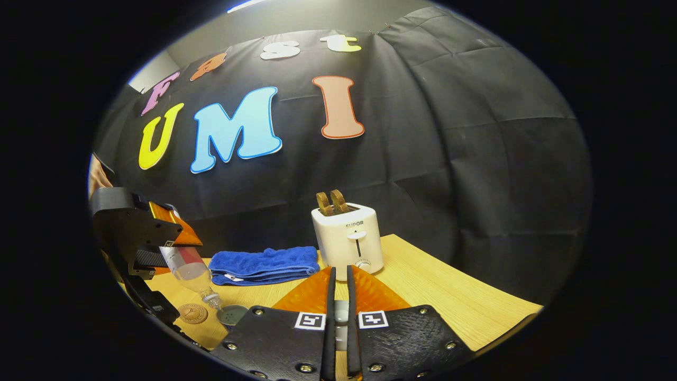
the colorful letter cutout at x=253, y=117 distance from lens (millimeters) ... 447
